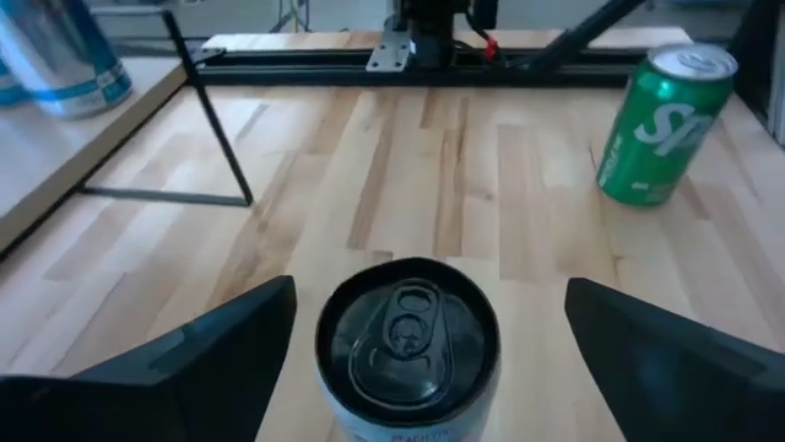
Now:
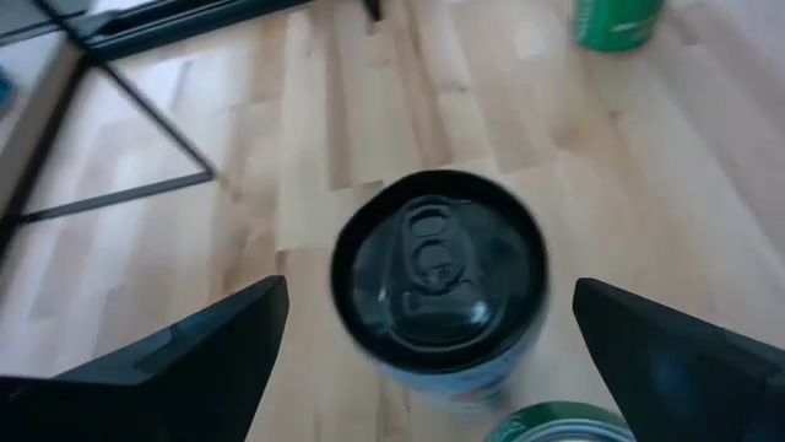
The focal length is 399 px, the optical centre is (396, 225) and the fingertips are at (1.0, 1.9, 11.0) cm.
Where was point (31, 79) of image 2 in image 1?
[146, 88]
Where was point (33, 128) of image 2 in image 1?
[131, 124]
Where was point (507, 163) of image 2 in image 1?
[507, 272]
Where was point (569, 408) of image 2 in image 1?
out of view
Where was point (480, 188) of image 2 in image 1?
[465, 289]
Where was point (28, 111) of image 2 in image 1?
[133, 109]
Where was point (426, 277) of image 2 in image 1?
[396, 342]
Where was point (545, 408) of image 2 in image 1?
out of view
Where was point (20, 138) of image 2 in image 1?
[118, 127]
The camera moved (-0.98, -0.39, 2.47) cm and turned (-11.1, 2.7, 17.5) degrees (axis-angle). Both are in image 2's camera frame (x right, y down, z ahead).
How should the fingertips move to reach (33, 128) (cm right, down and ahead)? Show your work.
Match in image 1: (131, 124)
Lens distortion: small
Corrected for the turn = (131, 124) rotated by (11.1, -2.7, -17.5) degrees = (56, 131)
Shift in x = 56 - 33 = 23 px
Pixels from centre = 56 - 396 = -340 px
Depth = (focal length * move right - pixels from centre * move ahead) / shift = (399 * (-0.98) - (-340) * 2.47) / 23 = (-391.02 - (-839.8)) / 23 = 448.78 / 23 = 19.5 cm
Right of the camera ≈ -18.0 cm
Down from the camera ≈ -4.8 cm
From the fingertips = (right, down, depth) - fingertips = (-18.0, -4.8, 19.5) - (1.0, 1.9, 11.0) = (-19.0, -6.7, 8.5) cm
Between the fingers? no
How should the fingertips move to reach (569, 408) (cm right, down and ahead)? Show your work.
Match in image 1: out of view, so can't triangulate
Depth ≈ 11.5 cm
Right of the camera = (x - centre x) * depth / focal length = (569 - 396) * 11.5 / 399 = 5.0 cm
Down from the camera = (y - centre y) * depth / focal length = (408 - 225) * 11.5 / 399 = 5.3 cm
From the fingertips = (right, down, depth) - fingertips = (5.0, 5.3, 11.5) - (1.0, 1.9, 11.0) = (4.0, 3.4, 0.5) cm
Between the fingers? no
